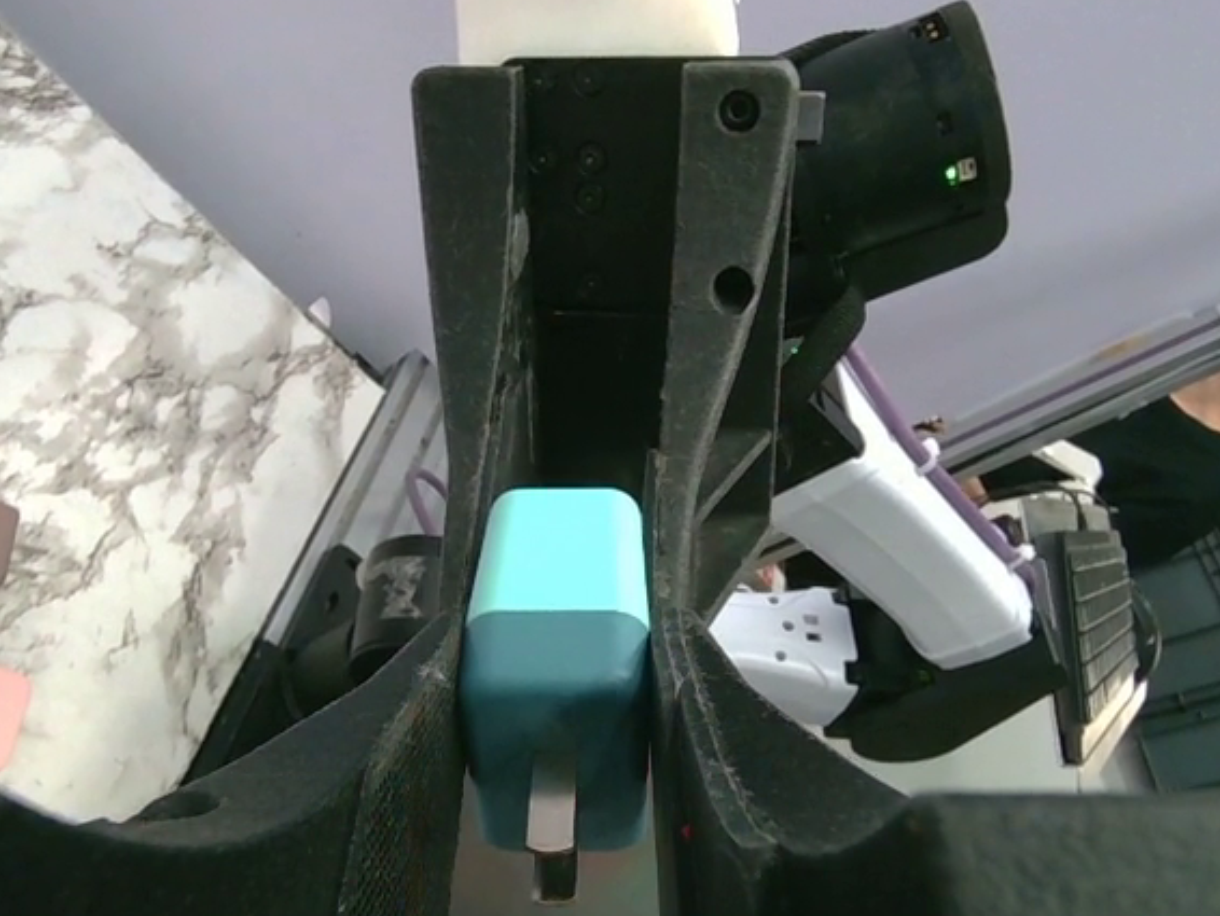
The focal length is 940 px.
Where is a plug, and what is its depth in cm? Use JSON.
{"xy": [555, 654], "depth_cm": 12.6}
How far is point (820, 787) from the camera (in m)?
0.078
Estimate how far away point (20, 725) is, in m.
0.391
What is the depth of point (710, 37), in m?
0.189
